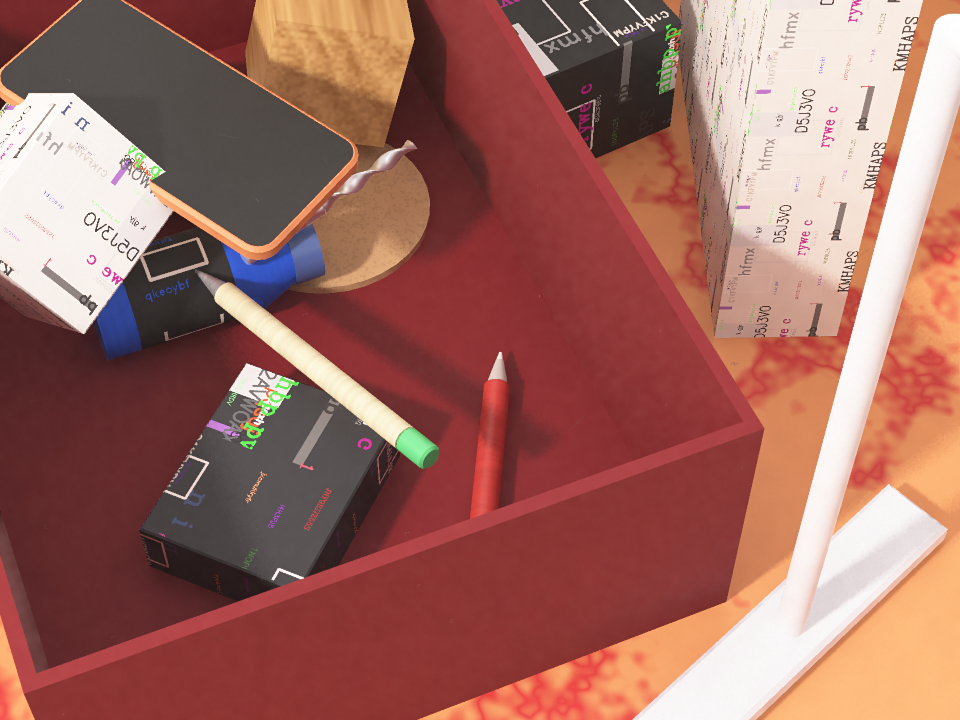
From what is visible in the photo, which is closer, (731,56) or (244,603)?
(244,603)

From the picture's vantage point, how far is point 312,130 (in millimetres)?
750

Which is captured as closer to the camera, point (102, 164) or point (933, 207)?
point (102, 164)

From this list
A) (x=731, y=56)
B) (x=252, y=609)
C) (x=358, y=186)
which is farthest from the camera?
(x=358, y=186)

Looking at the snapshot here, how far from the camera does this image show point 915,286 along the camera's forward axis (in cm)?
82.4

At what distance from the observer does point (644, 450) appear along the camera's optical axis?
747mm

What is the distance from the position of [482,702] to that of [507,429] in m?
0.125

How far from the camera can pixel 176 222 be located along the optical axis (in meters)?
0.842

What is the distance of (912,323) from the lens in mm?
812

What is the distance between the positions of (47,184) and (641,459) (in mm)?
258

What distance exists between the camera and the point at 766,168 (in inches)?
28.31

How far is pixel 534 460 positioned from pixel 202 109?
0.653 ft

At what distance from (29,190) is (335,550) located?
0.183m

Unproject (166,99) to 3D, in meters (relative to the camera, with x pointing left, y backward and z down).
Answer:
(0.128, -0.752, -0.107)

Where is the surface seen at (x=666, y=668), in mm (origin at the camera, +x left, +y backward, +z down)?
(-72, -709, 119)

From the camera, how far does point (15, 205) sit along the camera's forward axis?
2.300 feet

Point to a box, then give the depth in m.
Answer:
(70, 209), 0.713 m

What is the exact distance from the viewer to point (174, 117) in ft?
2.452
